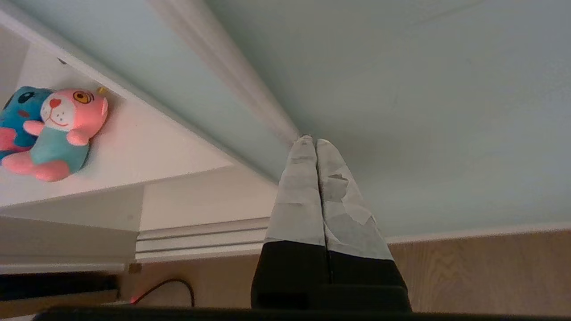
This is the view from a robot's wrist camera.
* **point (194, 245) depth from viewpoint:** 0.96 m
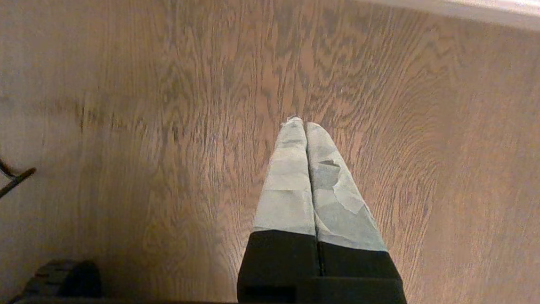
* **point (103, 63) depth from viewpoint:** 0.53 m
